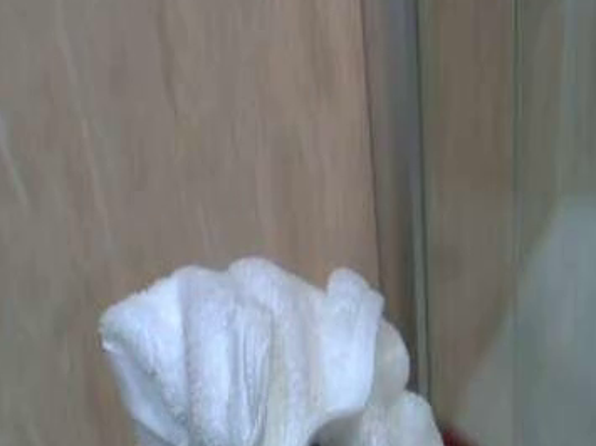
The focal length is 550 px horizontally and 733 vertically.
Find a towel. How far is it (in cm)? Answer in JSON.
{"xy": [245, 364], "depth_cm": 19.0}
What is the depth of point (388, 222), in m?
0.558
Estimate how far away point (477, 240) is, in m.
0.540
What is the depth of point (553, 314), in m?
0.518
